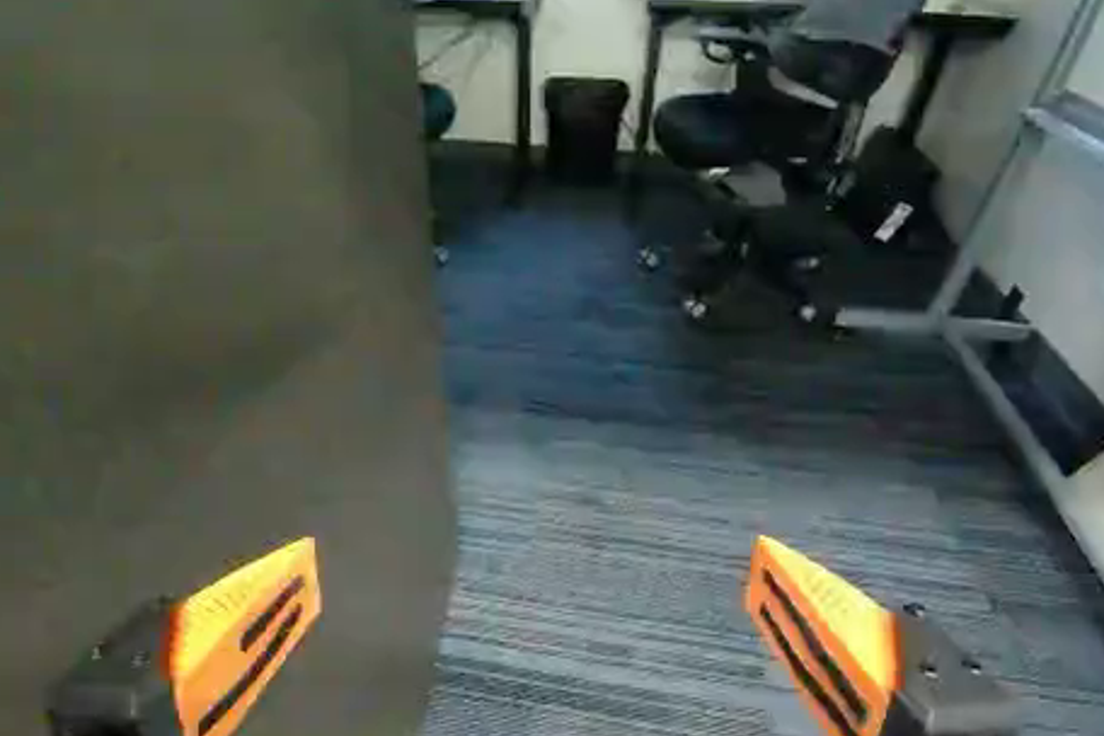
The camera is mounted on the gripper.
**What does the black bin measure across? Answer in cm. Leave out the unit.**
31

